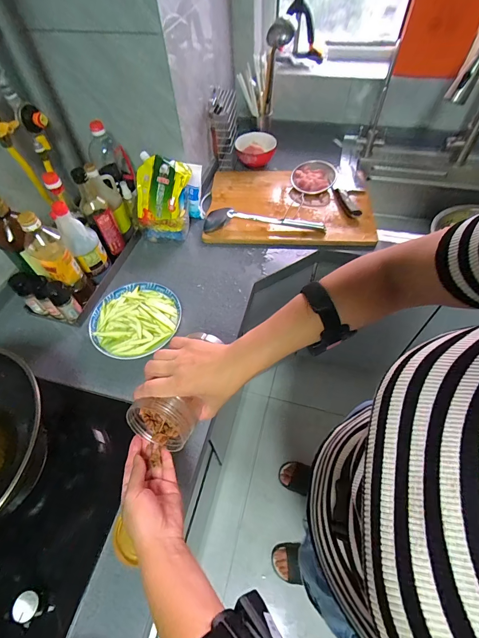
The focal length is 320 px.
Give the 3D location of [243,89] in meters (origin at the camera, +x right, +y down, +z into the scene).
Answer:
(0.009, -0.730, 1.035)

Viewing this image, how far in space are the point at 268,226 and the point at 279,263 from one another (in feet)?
0.417

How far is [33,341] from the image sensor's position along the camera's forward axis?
0.738 m

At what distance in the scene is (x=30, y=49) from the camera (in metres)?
0.732

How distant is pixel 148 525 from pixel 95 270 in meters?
0.621

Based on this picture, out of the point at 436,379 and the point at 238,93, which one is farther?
the point at 238,93

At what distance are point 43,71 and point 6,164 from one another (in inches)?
9.85

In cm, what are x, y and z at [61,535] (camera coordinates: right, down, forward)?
(-30.3, 36.8, 53.3)

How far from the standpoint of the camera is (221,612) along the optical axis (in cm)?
29.9

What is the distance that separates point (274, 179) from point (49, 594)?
1.111 m

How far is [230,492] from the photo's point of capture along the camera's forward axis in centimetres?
123.9

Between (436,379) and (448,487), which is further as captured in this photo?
(436,379)

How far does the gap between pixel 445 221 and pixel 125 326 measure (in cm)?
108.5

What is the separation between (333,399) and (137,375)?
98.2 centimetres

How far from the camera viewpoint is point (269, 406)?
54.87 inches

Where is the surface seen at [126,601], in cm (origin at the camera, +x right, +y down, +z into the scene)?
(-17.4, 43.3, 48.3)

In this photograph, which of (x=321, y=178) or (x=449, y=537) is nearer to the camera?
(x=449, y=537)

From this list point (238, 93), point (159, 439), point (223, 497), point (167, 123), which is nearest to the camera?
point (159, 439)

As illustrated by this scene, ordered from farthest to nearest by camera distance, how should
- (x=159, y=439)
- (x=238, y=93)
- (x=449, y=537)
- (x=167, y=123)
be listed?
(x=238, y=93) → (x=167, y=123) → (x=159, y=439) → (x=449, y=537)

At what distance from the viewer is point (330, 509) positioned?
1.225ft

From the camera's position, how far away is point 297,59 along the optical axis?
1086 mm

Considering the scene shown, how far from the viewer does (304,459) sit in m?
1.338

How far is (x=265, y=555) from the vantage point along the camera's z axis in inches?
44.64
